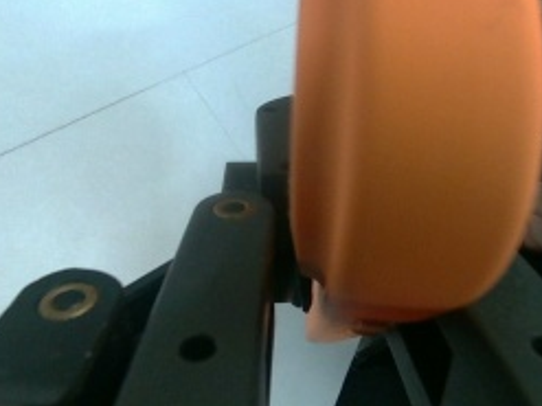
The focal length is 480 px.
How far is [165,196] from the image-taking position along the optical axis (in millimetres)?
240

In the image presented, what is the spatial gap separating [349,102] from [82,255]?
17.3 cm

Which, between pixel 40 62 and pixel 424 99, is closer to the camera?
pixel 424 99

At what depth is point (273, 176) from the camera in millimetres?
100

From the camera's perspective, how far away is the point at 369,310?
0.225 ft

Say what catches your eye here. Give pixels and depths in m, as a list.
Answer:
- case (418, 115): 0.048 m

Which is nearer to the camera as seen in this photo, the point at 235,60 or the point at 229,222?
the point at 229,222

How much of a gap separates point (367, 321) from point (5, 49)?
206mm

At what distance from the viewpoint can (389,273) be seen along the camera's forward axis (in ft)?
0.198

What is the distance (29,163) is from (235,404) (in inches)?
6.99

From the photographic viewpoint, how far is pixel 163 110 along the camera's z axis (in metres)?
0.260

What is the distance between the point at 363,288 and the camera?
6.3 cm

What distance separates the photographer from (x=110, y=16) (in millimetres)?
258

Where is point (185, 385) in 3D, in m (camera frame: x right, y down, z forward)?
(-0.009, 0.019, 0.052)

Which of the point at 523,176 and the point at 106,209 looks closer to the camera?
the point at 523,176

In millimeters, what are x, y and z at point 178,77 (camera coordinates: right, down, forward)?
(-55, -74, 280)

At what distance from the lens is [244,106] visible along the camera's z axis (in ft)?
1.034

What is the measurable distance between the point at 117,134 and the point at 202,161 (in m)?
0.052
